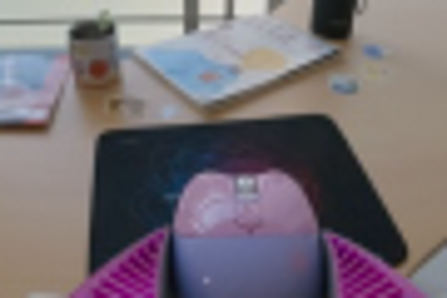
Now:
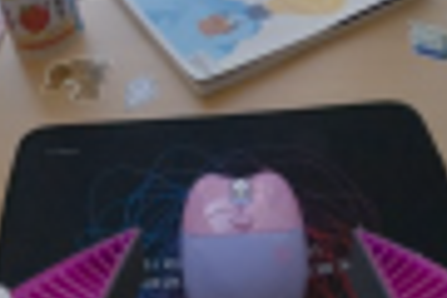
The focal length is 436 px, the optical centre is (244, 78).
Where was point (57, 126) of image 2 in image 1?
[122, 129]
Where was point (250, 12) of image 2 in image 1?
[230, 69]
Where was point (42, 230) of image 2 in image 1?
[122, 177]
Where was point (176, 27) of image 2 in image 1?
[185, 77]
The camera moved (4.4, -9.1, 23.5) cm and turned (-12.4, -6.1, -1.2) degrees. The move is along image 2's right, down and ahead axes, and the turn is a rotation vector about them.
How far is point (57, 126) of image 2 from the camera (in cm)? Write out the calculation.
In image 1: (122, 129)
Lens distortion: too large to triangulate
Depth by eye ≈ 30.3 cm
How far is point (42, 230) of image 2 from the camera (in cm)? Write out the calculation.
In image 1: (122, 177)
Lens distortion: too large to triangulate
Depth by eye ≈ 24.1 cm
